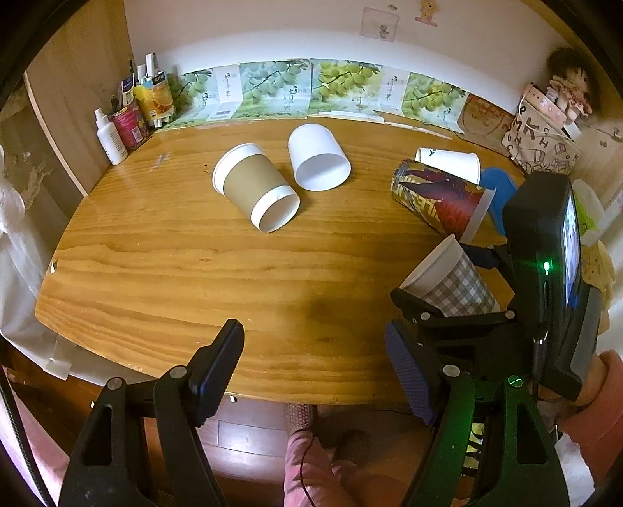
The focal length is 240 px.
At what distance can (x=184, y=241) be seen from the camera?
246mm

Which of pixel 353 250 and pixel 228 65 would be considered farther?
pixel 228 65

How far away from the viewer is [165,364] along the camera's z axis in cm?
17.8

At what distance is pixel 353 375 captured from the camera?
18.4 centimetres

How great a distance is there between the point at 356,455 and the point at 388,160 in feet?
2.903

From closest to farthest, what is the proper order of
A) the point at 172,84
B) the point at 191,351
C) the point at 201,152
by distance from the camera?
the point at 191,351, the point at 201,152, the point at 172,84

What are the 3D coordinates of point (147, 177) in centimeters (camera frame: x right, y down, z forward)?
(-27.1, -13.5, 30.8)

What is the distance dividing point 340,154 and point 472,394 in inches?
10.00

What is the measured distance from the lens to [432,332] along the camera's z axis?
139mm

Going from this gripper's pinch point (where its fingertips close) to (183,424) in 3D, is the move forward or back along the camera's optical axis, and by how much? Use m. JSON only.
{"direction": "back", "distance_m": 0.084}

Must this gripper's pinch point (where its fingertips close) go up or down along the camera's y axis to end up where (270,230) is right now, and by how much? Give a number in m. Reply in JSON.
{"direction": "up", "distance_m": 0.067}

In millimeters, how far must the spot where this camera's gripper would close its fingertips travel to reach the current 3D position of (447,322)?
89

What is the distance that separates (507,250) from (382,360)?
154 millimetres

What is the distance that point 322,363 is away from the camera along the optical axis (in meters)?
0.189

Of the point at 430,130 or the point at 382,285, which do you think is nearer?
the point at 382,285

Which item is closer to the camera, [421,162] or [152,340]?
[152,340]

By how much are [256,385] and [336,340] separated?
79mm

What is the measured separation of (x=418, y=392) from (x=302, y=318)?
0.147m

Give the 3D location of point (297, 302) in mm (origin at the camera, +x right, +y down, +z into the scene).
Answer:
(-14, 39, 216)

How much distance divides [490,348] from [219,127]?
487 mm

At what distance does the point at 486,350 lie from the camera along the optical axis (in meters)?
0.100

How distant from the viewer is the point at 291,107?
16.27 inches

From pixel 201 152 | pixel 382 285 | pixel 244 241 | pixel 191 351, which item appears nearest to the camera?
pixel 191 351

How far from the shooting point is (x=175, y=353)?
0.185 meters

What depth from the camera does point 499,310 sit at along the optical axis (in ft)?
0.531

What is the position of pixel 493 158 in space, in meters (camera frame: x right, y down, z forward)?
(0.402, -0.226, 0.383)

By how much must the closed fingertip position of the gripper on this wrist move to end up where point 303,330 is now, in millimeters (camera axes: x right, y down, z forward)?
(-7, 27, 73)
